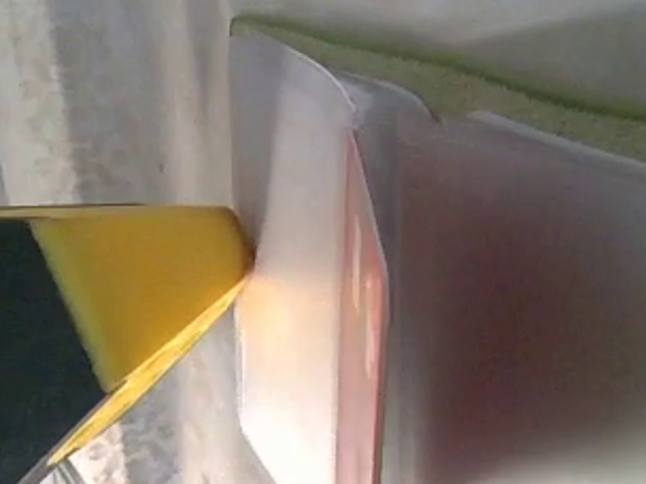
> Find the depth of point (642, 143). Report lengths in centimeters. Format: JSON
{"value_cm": 9.0}
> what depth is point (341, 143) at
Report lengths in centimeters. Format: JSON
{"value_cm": 13.6}
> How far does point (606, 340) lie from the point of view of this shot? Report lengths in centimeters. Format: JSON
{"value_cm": 9.6}
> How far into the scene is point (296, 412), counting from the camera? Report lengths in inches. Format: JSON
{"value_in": 6.7}
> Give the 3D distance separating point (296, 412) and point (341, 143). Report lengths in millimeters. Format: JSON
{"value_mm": 62}
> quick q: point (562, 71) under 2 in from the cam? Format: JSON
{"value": false}
